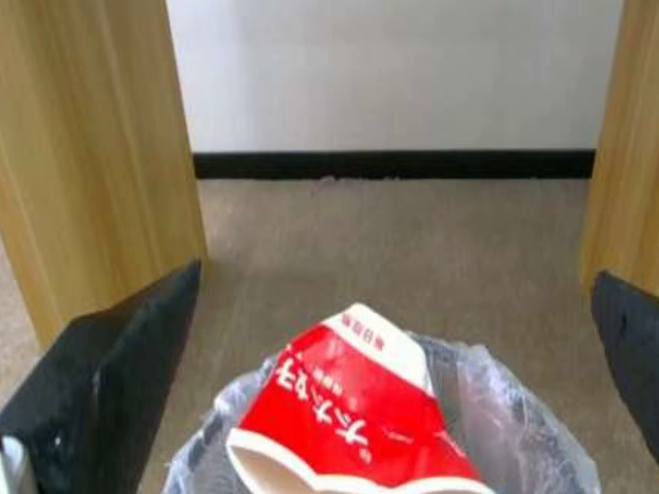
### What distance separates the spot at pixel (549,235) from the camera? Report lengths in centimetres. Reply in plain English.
Somewhere near 100.4 cm.

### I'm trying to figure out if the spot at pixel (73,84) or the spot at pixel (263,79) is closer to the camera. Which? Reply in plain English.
Should be the spot at pixel (73,84).

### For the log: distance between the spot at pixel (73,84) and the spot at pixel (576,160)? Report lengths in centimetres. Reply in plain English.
It's about 94.5 cm.

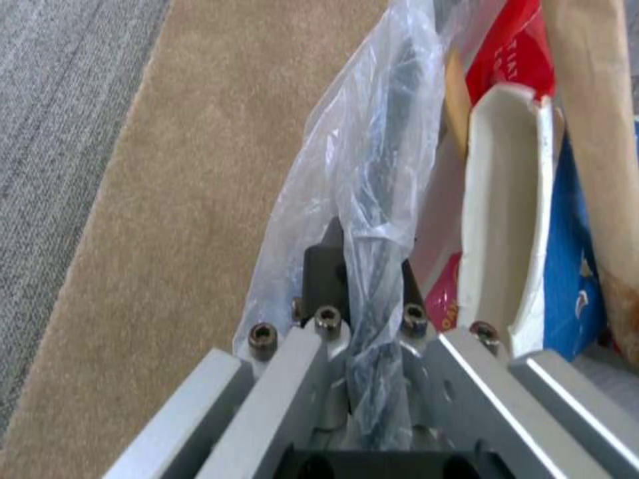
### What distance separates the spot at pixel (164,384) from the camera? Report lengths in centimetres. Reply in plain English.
Somewhere near 37.3 cm.

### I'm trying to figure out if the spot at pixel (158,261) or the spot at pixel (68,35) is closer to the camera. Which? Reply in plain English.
Should be the spot at pixel (158,261).

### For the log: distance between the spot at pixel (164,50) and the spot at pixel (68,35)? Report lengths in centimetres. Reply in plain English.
It's about 14.9 cm.

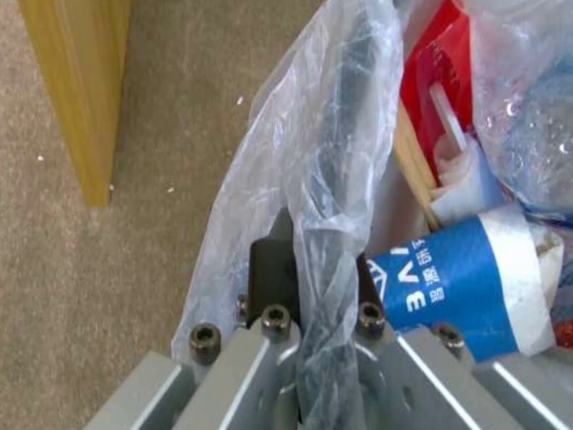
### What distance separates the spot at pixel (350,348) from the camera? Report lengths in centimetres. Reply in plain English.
Somewhere near 9.7 cm.

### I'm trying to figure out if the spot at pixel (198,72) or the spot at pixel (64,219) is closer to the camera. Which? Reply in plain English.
Should be the spot at pixel (64,219).

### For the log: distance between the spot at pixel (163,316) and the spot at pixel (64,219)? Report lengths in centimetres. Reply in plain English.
It's about 14.7 cm.

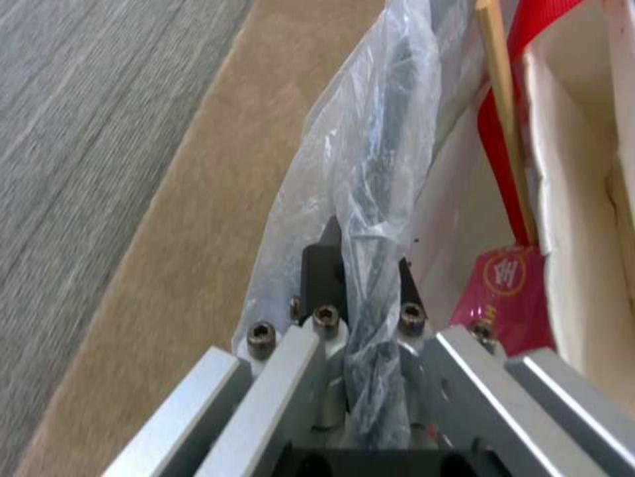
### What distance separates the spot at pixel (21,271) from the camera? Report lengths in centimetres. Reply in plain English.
Somewhere near 37.1 cm.

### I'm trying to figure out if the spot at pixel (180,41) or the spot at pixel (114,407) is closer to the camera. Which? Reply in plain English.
Should be the spot at pixel (114,407).

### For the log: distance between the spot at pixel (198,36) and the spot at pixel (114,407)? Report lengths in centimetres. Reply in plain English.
It's about 44.7 cm.

